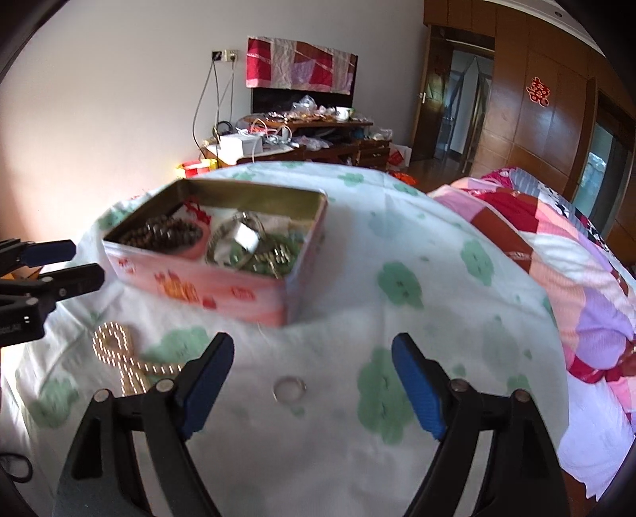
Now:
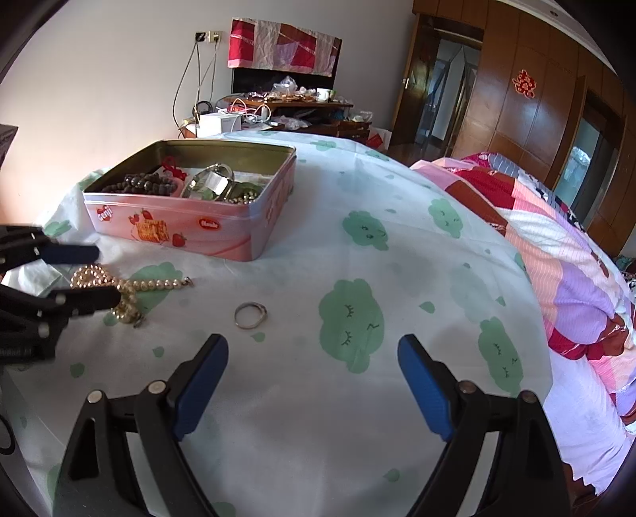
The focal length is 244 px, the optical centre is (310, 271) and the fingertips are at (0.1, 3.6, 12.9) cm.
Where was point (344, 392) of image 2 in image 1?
[379, 462]
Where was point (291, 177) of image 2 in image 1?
[322, 225]
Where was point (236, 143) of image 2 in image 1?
[262, 186]
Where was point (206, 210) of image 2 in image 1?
[239, 280]
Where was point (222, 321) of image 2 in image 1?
[262, 394]
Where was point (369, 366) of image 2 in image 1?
[403, 437]
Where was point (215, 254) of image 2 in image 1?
[249, 319]
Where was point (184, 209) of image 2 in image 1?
[215, 277]
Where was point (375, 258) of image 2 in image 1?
[410, 319]
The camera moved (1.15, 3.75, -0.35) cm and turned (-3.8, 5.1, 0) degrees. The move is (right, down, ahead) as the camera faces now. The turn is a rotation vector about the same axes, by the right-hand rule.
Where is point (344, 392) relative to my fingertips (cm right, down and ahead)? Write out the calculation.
Match in image 1: (379, 462)
Lens distortion: too large to triangulate
Depth by eye ≈ 11.6 cm
Right of the camera ≈ 1.8 cm
Down from the camera ≈ 6.4 cm
From the fingertips = (right, down, depth) - fingertips = (1.8, 6.4, 11.6) - (0.1, 3.6, 12.9) = (1.7, 2.8, -1.3) cm
Would closing now pinch that exact spot? no
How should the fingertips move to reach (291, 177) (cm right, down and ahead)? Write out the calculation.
Match in image 1: (322, 225)
Lens distortion: too large to triangulate
Depth by eye ≈ 24.3 cm
Right of the camera ≈ -2.0 cm
Down from the camera ≈ -9.8 cm
From the fingertips = (right, down, depth) - fingertips = (-2.0, -9.8, 24.3) - (0.1, 3.6, 12.9) = (-2.1, -13.4, 11.4) cm
Would closing now pinch that exact spot? no
